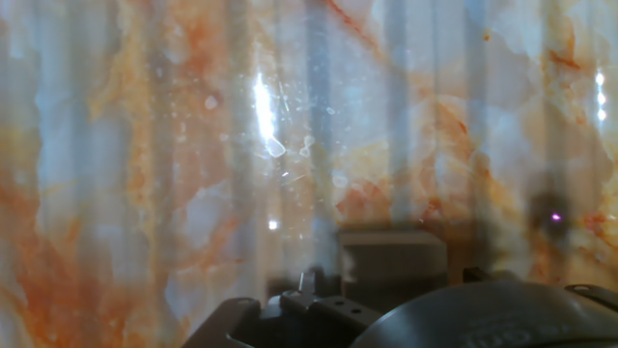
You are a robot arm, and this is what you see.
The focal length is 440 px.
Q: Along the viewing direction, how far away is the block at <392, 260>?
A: about 182 mm
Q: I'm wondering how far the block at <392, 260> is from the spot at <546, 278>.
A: about 127 mm
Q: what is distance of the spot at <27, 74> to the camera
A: about 248 mm
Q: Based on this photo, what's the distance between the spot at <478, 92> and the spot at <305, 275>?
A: about 143 mm
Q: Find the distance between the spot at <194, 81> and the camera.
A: about 249 mm
